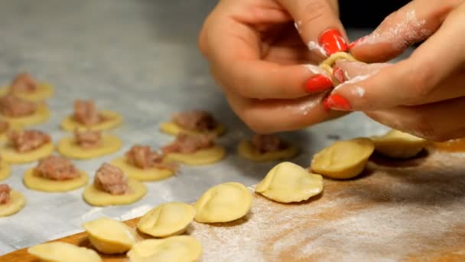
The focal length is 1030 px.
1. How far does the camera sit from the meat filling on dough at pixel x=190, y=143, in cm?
Along the camera's viewing axis, the meat filling on dough at pixel x=190, y=143 is 61.2 centimeters out.
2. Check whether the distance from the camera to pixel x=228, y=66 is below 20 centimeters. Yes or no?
no
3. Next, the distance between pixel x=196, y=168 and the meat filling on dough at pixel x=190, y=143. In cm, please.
A straight line from pixel x=196, y=168 to the meat filling on dough at pixel x=190, y=143 would be 2.3 centimeters long.
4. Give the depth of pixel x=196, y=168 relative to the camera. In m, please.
The distance between the lens and pixel x=196, y=168 is 0.594 meters.
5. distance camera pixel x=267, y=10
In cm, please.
In camera coordinates, pixel x=267, y=10 has a depth of 56.6 centimeters.
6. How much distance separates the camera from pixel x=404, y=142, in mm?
Seen from the camera, pixel x=404, y=142 lies at a depth of 537 millimeters.
